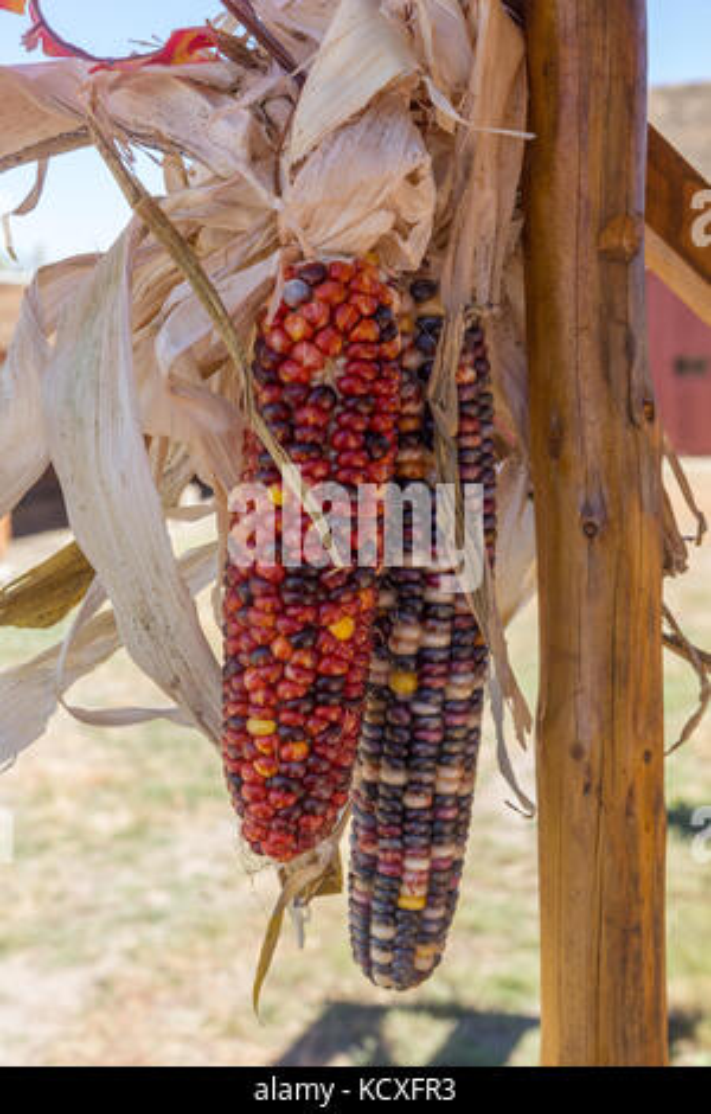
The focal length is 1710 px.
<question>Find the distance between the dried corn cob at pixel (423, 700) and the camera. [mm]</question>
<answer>Looks like 471 mm.</answer>
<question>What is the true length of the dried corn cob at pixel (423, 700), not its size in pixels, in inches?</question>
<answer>I'd guess 7.7 in.</answer>
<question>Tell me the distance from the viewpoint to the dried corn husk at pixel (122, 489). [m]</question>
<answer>I'd estimate 0.466 m.</answer>
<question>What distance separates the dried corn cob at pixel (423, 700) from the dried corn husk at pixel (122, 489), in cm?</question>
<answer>approx 10.1 cm</answer>
